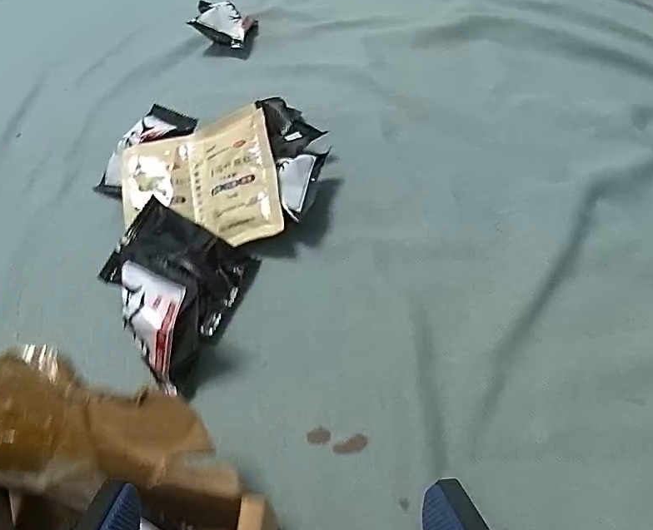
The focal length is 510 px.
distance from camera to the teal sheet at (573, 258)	26.3 cm
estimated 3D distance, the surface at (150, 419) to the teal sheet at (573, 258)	23.0 cm
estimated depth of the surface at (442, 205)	28.8 cm
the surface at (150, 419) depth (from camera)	15.1 cm
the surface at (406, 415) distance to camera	21.7 cm
